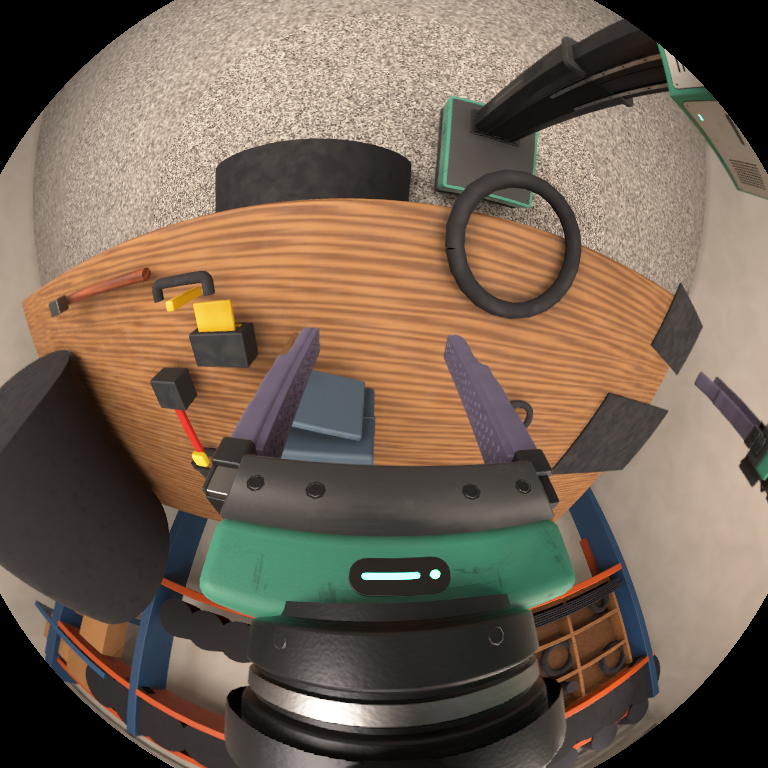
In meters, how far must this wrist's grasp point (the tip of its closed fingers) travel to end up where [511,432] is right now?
0.10

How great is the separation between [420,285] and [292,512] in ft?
1.66

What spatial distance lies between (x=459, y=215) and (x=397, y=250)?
135mm

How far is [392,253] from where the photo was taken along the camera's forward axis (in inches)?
17.97

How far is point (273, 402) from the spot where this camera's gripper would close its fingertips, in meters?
0.09

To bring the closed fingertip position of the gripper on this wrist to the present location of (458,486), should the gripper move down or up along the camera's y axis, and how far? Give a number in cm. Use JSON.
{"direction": "down", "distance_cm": 5.2}

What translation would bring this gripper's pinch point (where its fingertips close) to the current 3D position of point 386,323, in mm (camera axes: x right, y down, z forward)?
(6, -99, 373)

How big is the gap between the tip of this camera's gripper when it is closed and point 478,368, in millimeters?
65

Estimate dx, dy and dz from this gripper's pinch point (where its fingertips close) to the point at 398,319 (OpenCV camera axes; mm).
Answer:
(31, -107, 369)

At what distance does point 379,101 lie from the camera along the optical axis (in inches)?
27.76

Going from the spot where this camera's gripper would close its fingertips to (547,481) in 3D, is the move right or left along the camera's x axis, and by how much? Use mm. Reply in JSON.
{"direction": "right", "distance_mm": 55}

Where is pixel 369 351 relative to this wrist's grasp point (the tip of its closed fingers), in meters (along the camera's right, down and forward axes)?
(-0.031, -0.045, 0.410)

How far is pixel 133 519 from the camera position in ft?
2.00

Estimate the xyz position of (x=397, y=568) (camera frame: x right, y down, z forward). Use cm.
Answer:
(0.3, 3.4, 4.1)

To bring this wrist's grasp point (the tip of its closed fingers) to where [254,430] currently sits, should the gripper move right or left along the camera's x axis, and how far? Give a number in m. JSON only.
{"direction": "left", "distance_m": 0.044}

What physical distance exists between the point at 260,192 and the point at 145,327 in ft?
1.78

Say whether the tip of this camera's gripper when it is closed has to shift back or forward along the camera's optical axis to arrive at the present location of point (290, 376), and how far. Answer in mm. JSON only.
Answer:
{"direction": "back", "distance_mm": 54}

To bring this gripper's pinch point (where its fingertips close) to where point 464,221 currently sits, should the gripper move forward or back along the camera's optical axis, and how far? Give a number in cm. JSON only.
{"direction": "forward", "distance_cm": 22.3}

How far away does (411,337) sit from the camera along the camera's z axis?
55.9 cm

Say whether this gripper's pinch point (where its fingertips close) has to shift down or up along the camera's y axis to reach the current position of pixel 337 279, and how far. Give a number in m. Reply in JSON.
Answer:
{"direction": "up", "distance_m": 0.178}
